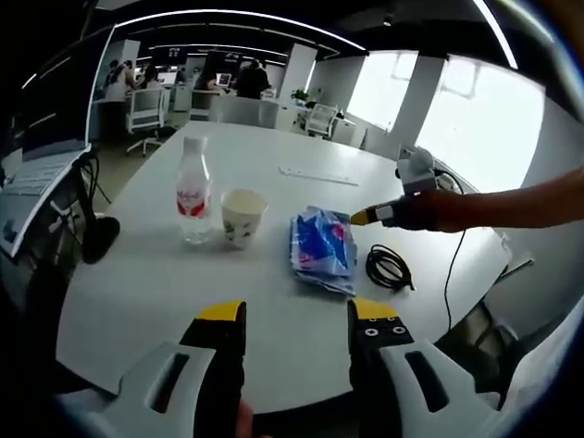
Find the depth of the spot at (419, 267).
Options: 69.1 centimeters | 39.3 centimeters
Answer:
39.3 centimeters
